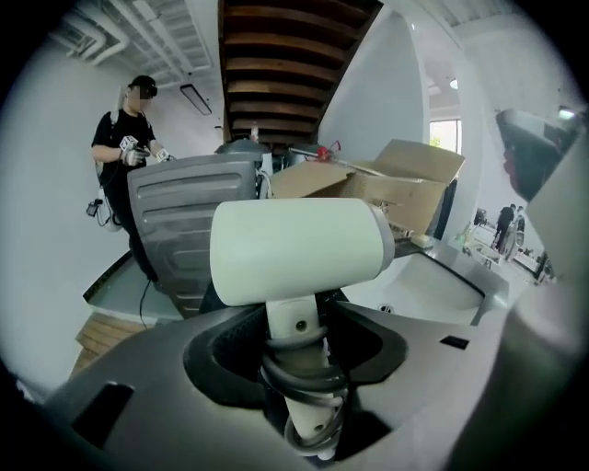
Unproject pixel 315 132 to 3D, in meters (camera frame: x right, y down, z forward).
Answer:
(0.295, -1.563, 1.827)

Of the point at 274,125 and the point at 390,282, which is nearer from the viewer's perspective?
the point at 390,282

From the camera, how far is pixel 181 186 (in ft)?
1.235

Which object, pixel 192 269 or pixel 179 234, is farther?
pixel 192 269

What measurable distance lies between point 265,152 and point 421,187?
3.774 feet

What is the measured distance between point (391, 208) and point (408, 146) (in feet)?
2.335

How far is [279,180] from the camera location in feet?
1.814

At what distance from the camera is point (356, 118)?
1.150 metres

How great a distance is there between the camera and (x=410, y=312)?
1.165 ft

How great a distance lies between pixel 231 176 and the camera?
41.1 cm

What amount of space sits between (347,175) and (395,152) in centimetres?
76.4

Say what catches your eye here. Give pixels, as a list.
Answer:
- hair dryer (296,250)
- black cord (303,372)

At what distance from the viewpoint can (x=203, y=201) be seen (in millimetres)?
416

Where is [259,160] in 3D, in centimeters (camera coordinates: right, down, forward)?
(-12.0, -24.1, 41.4)

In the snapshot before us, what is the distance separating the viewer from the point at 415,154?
2.088ft

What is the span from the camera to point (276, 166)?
1827 millimetres

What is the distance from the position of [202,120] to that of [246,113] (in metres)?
2.281

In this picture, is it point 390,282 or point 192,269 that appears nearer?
point 390,282
